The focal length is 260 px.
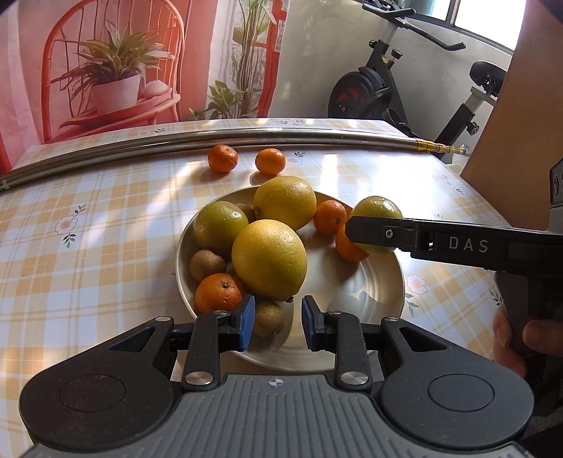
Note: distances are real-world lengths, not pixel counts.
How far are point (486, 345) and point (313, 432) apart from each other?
0.921 ft

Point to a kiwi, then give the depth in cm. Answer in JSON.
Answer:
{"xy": [268, 319], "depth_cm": 17.1}

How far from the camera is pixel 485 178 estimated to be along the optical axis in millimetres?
459

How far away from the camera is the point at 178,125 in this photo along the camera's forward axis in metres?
0.43

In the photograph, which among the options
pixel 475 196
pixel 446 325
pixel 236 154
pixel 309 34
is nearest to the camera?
pixel 446 325

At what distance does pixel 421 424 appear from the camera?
0.04m

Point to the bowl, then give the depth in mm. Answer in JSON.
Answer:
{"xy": [384, 299], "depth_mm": 217}

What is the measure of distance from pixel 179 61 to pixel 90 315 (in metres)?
0.72

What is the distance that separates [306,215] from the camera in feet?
0.80

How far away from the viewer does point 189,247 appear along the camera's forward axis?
208 millimetres

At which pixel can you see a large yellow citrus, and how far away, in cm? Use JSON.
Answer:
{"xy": [269, 259], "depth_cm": 17.5}

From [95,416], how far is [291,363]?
14.3 cm

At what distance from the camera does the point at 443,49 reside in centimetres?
86.0

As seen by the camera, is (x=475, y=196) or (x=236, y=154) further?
(x=475, y=196)

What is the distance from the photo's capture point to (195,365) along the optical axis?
0.07 m

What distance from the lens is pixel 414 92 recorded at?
112.1 centimetres

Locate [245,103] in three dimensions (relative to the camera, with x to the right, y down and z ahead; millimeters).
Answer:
(-122, -524, 925)

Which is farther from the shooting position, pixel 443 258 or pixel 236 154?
pixel 236 154

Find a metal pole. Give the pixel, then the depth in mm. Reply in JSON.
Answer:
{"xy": [246, 136], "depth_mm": 375}

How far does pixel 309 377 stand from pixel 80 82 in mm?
681

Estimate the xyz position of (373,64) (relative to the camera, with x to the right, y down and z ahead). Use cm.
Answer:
(48.3, -87.1, 104.0)
